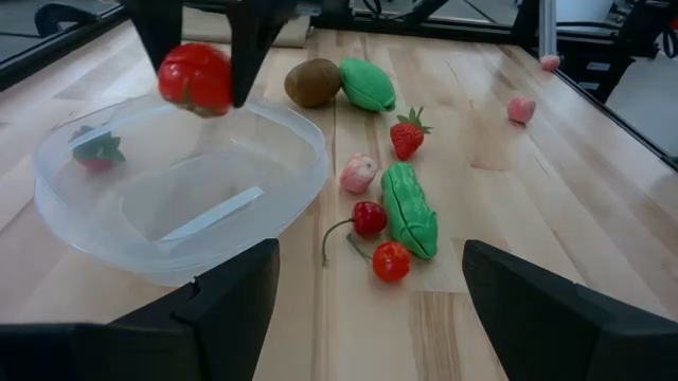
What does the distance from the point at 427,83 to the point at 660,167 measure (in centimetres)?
25.2

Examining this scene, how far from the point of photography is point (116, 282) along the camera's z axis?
0.659 ft

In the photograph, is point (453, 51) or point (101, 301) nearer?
point (101, 301)

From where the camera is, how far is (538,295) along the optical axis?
0.236 feet

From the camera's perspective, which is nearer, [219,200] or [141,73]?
[219,200]

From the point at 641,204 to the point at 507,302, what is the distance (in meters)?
0.285

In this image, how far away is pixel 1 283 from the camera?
196 mm

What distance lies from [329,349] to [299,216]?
0.319ft

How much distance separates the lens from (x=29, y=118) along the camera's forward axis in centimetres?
32.6

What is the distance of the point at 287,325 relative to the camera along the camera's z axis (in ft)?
0.612

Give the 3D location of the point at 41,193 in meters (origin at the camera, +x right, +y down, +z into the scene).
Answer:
(-0.160, 0.001, 0.181)

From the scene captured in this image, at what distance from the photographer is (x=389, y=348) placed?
181 millimetres

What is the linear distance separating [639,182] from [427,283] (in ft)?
0.780

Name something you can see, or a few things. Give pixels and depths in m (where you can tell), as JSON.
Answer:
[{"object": "strawberry", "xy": [408, 134], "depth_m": 0.305}, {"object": "brown kiwi", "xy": [313, 82], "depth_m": 0.357}, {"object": "cherry", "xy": [369, 216], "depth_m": 0.236}, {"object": "clear tupperware", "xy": [181, 191]}]

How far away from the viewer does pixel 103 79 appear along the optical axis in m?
0.393

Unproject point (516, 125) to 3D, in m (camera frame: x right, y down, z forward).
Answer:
(0.185, -0.071, 0.363)

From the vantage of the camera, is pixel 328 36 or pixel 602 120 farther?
pixel 328 36

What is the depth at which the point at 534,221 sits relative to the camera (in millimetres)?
257
